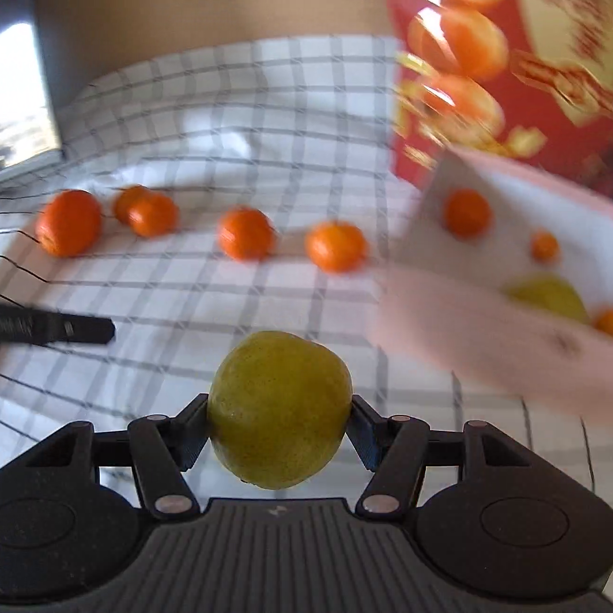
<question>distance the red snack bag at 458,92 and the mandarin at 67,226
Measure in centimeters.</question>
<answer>Best guess: 39.5 centimetres.</answer>
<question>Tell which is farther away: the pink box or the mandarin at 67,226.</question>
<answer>Probably the mandarin.</answer>
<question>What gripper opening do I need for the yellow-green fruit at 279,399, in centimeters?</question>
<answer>It measures about 4.5 centimetres.</answer>
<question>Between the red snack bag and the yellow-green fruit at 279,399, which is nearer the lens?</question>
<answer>The yellow-green fruit is nearer.</answer>
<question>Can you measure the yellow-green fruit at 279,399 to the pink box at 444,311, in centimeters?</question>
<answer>Looks like 11.2 centimetres.</answer>
